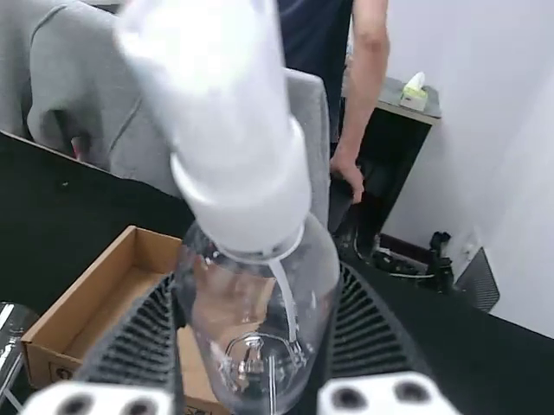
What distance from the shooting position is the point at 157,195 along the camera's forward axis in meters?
0.489

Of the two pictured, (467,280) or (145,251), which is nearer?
(145,251)

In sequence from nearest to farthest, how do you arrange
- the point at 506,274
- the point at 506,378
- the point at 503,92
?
the point at 506,378, the point at 506,274, the point at 503,92

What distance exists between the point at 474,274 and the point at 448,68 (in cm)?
65.6

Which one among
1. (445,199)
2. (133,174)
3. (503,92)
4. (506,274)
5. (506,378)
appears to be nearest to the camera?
(506,378)

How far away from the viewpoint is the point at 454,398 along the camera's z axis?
347 millimetres

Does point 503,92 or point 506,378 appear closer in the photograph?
point 506,378

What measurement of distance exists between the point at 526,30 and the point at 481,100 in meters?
0.217

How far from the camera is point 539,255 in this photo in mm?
870

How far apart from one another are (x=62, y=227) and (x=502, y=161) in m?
1.158

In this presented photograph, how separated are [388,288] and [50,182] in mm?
412

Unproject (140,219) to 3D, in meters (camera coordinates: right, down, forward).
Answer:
(-0.149, 0.019, 0.447)

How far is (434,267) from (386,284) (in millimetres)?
1019

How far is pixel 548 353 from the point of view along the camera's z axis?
411 mm

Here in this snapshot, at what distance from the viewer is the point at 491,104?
1.170m

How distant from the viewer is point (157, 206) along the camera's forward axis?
1.547 feet

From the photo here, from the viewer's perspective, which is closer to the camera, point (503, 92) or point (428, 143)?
point (503, 92)

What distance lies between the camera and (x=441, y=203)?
1.384 meters

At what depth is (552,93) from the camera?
38.49 inches

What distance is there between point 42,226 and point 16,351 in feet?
0.538

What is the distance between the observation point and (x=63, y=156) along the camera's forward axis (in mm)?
519

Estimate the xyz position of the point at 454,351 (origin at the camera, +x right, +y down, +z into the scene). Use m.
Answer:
(0.180, 0.147, 0.389)

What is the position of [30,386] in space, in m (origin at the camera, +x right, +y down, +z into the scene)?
(-0.171, 0.131, 0.278)
